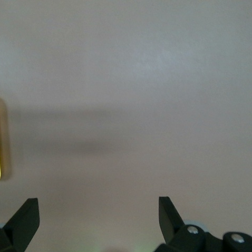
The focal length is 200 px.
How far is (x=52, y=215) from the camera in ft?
2.109

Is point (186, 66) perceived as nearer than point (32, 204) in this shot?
No

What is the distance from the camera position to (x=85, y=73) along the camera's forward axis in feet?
1.802

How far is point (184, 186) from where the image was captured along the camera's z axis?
62.0 centimetres

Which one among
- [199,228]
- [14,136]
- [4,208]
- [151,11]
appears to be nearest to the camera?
[199,228]

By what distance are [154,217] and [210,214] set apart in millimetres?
171

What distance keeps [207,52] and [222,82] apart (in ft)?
0.290

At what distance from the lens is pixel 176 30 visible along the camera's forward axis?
1.736ft

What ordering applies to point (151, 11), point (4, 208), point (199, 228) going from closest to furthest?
1. point (199, 228)
2. point (151, 11)
3. point (4, 208)

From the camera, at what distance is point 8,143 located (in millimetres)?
590

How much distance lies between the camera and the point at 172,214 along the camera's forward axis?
122mm

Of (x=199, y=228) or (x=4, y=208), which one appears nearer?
(x=199, y=228)

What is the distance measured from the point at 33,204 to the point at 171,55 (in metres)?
0.504

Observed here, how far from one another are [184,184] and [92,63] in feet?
1.438

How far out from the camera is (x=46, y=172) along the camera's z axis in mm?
610

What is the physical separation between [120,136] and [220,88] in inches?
11.83

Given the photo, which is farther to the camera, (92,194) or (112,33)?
(92,194)

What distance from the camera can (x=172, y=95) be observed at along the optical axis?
1.849 feet

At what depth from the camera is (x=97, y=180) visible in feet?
2.021

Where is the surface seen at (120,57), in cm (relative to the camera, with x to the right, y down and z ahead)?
(-1.4, -18.3, 54.2)

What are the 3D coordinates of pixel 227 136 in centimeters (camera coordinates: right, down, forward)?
(28.2, 2.9, 58.8)

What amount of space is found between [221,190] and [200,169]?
9.5 centimetres

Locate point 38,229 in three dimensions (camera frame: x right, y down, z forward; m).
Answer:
(-0.289, 0.344, 0.653)
